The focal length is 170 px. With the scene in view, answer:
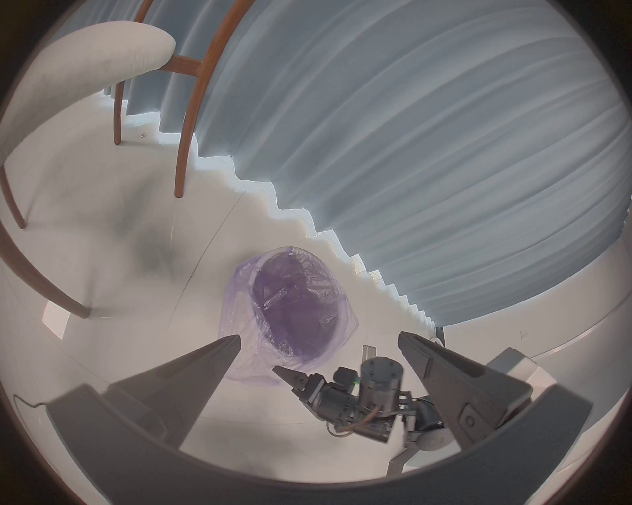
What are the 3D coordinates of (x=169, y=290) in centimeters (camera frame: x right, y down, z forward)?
(-36.9, 9.7, 34.2)

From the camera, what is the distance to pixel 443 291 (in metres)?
1.016

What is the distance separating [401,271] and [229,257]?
0.918m

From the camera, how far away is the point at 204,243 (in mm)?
452

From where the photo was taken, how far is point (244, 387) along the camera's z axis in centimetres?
36.8

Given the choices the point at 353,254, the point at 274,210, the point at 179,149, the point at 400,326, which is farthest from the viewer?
the point at 400,326

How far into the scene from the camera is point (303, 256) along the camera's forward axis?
37.5 cm

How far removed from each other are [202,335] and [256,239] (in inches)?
13.65

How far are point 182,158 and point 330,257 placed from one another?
0.696m

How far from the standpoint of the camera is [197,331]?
355 millimetres

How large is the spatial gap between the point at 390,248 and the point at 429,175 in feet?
1.325

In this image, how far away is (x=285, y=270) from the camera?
14.34 inches

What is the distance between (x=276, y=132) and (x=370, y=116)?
277mm

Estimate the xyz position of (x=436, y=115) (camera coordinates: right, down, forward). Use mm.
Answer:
(371, -419, 363)

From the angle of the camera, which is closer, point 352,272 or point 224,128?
point 224,128

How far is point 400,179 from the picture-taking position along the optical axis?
0.509m

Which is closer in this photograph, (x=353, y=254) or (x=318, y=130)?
(x=318, y=130)

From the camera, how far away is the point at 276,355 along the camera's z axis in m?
0.249

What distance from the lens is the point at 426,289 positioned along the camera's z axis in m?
1.051

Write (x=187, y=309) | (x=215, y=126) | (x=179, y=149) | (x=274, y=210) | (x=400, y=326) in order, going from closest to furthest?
(x=179, y=149)
(x=187, y=309)
(x=215, y=126)
(x=274, y=210)
(x=400, y=326)

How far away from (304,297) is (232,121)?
1.962ft

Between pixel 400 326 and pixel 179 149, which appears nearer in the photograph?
pixel 179 149

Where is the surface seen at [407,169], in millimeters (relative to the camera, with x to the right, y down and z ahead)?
(301, -275, 492)
